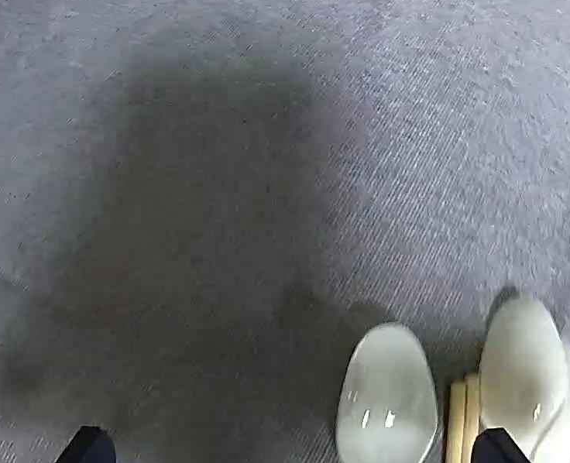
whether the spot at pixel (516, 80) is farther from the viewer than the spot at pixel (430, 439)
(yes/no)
Yes.
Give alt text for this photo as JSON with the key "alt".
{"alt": "Pale, shiny spoons and thin tan sticks at the lower right of a grey fabric surface, with dark gripper tips at the bottom edge"}
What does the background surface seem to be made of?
Grey woven fabric
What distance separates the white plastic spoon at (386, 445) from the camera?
13.5 cm.
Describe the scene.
A grey woven surface fills most of the view, with a soft dark shadow across the left and middle. Pale, glossy spoon-shaped items and a couple of thin tan sticks are at the lower right, partly cut off by the frame. Two dark gripper tips show at the bottom edge.
